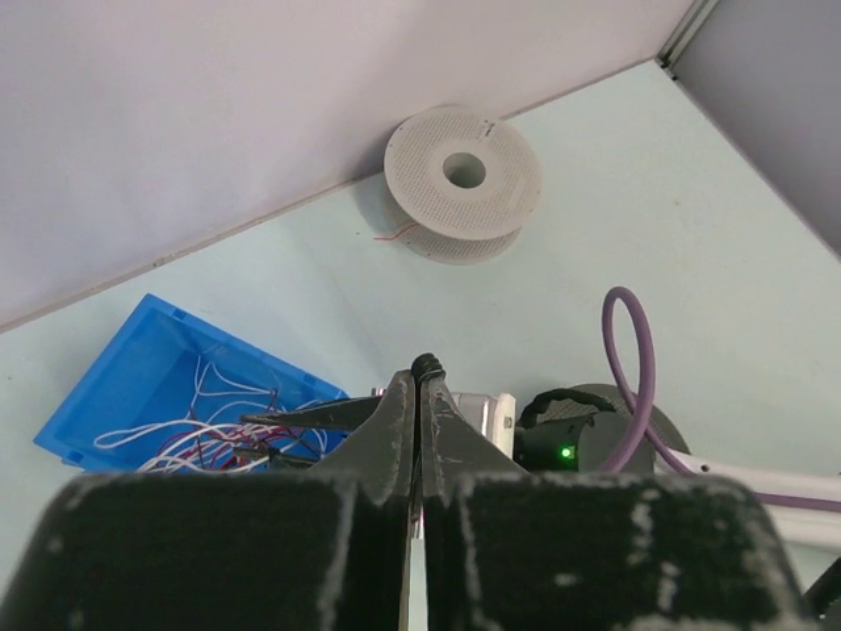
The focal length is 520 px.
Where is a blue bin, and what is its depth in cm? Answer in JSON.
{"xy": [138, 384], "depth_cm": 50.4}
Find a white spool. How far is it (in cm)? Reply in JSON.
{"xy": [463, 174], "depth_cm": 66.2}
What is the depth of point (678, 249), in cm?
72.7
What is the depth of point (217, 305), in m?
0.591
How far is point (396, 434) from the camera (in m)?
0.096
